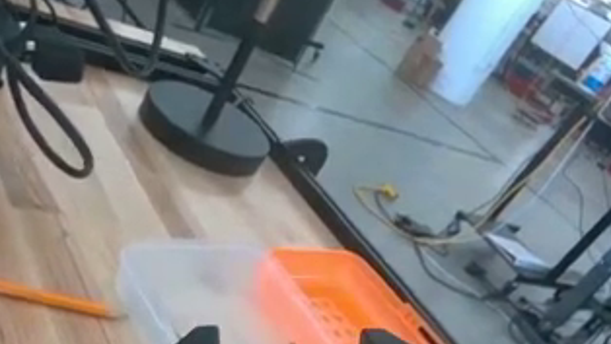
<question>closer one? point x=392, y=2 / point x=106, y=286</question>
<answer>point x=106, y=286</answer>
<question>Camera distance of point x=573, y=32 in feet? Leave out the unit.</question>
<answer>16.4</answer>
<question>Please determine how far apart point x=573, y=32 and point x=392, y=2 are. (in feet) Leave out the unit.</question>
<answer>4.6</answer>
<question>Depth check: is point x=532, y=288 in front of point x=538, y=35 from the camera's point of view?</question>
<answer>yes</answer>
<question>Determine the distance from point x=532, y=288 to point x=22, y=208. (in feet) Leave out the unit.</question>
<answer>11.3</answer>
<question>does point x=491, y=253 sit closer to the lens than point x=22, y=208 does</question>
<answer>no</answer>
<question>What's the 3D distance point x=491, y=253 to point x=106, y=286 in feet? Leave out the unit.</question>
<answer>11.8</answer>
